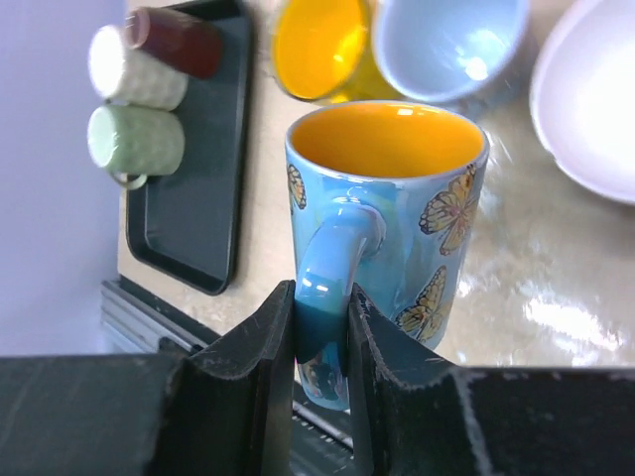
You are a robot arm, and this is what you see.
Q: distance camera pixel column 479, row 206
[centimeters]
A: About 30.4 cm
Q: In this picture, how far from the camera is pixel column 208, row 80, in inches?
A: About 18.9 in
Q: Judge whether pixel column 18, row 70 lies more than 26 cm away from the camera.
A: Yes
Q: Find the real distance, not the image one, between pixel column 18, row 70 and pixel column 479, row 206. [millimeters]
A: About 615 mm
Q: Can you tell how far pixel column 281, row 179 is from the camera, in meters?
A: About 0.425 m
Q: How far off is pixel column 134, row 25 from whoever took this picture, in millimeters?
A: About 412 mm
